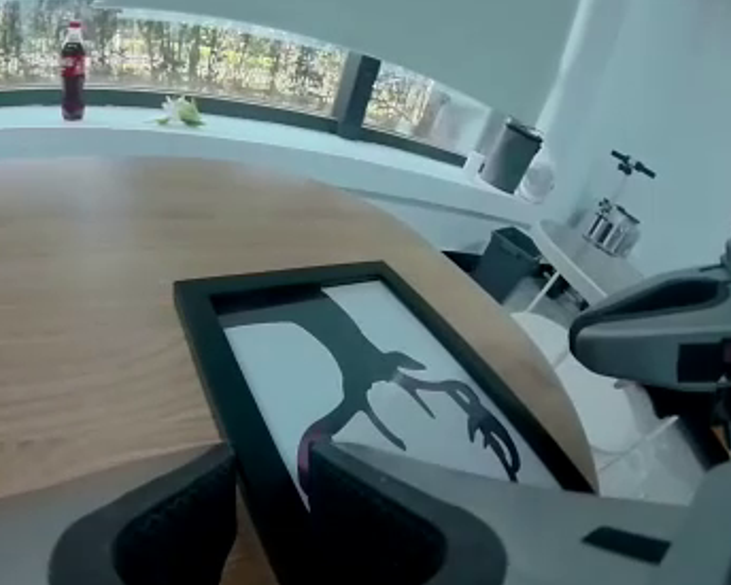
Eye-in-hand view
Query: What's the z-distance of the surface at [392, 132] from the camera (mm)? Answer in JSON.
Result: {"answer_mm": 1310}
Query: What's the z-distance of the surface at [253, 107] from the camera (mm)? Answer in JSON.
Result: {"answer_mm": 963}
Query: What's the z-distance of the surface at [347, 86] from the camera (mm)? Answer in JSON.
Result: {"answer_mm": 1066}
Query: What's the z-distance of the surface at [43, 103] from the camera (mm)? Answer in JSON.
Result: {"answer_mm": 575}
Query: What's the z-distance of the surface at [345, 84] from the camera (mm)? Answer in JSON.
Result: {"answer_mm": 1073}
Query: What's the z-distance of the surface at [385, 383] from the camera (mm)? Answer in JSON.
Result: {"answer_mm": 153}
